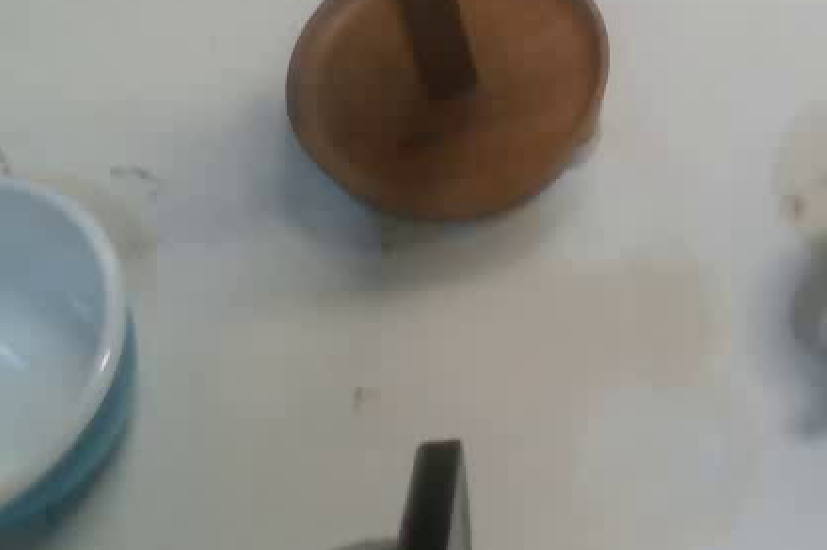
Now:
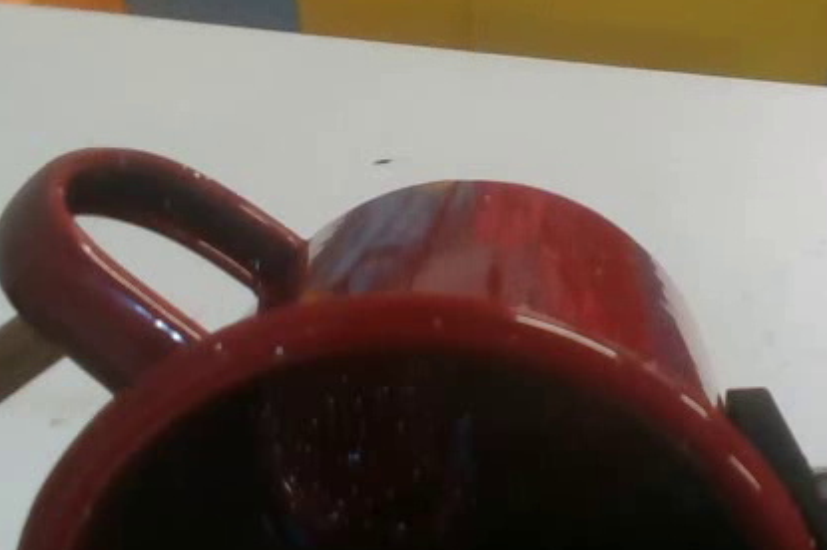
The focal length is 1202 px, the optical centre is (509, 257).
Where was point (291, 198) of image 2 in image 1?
out of view
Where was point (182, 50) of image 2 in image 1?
out of view
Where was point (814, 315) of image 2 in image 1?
out of view
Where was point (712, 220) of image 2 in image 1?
out of view
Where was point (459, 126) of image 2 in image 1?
out of view
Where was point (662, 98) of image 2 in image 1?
out of view
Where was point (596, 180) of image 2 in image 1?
out of view
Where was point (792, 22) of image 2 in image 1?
out of view
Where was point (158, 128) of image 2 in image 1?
out of view
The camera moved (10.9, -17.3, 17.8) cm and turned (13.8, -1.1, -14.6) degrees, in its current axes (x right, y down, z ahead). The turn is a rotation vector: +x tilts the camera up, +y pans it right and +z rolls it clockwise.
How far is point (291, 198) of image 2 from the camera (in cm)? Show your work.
Same point in image 1: out of view, so can't triangulate
Estimated depth ≈ 60.5 cm
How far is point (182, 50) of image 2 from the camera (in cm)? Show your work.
Same point in image 1: out of view, so can't triangulate
Estimated depth ≈ 67.9 cm
